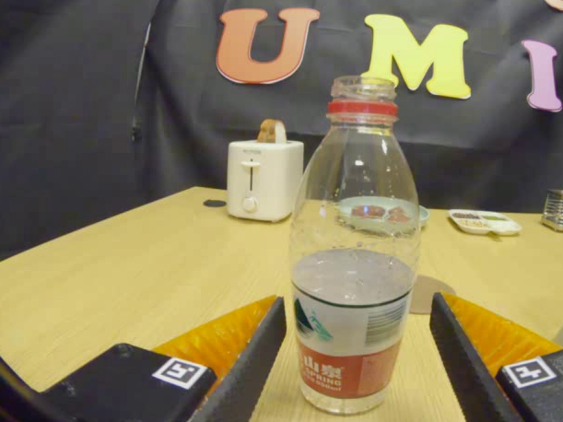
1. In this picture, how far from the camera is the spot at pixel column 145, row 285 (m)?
0.335 m.
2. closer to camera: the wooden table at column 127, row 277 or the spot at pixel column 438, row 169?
The wooden table at column 127, row 277.
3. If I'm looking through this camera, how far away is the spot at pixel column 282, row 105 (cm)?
82.1 cm.
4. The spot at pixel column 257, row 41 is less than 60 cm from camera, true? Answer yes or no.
No.
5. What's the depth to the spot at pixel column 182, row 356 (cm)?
9.9 cm.
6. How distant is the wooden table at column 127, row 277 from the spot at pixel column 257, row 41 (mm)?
831 mm.
